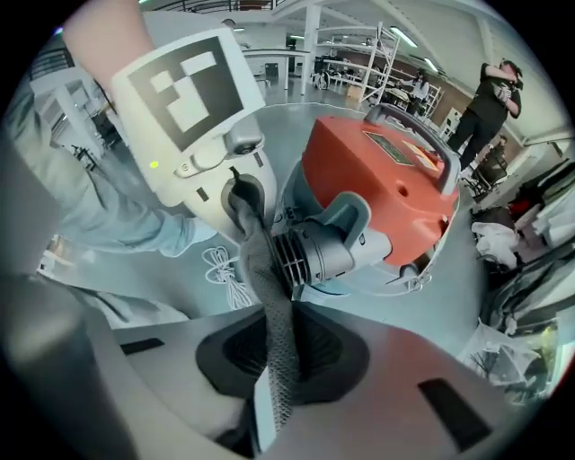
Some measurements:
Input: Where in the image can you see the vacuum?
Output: 386,172
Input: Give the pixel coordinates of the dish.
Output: This photo doesn't show any dish.
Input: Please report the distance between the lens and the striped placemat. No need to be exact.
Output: I don't see the striped placemat anywhere in the frame.
